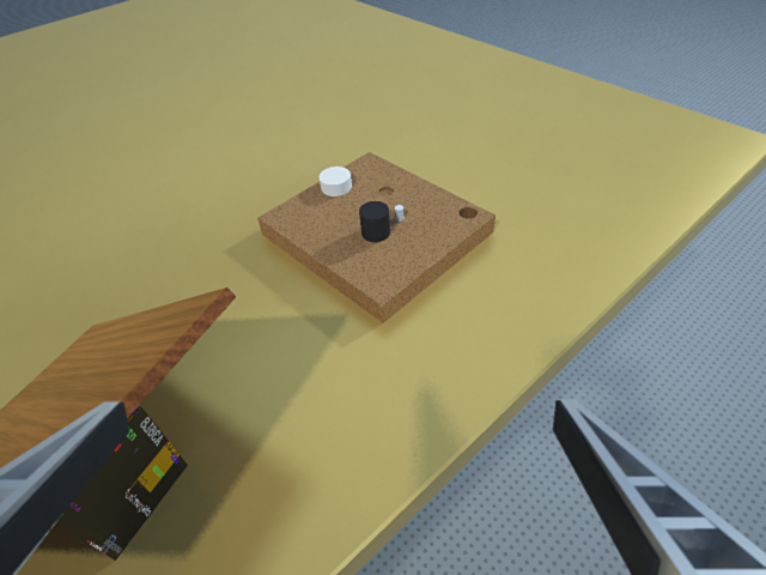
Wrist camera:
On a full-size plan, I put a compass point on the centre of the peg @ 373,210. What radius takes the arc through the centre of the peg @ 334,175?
8 cm
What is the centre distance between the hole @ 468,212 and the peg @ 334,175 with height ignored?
12 cm
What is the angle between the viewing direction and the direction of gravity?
43°
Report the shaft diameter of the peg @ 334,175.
3 cm
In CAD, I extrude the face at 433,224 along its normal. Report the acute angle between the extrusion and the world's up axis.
0°
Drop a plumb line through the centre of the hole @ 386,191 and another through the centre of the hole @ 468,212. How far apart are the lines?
8 cm
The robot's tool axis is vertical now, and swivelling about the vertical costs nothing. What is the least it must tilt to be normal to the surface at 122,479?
90°
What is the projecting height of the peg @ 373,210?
2 cm
